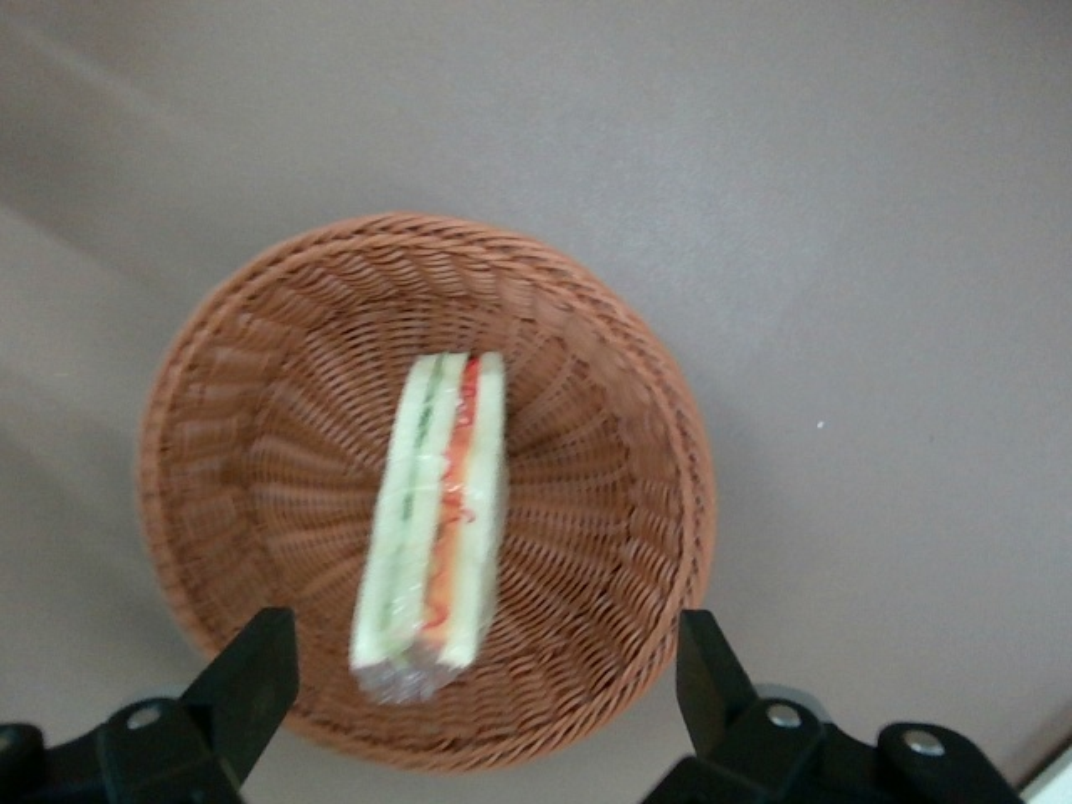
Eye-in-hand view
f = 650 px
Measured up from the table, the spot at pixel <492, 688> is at 26 mm.
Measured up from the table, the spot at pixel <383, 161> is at 0 mm.
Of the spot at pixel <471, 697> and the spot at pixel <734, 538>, the spot at pixel <471, 697> is higher.
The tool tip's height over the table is 205 mm.
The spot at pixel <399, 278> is 29 mm above the table.
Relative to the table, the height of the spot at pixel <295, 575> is 16 mm.
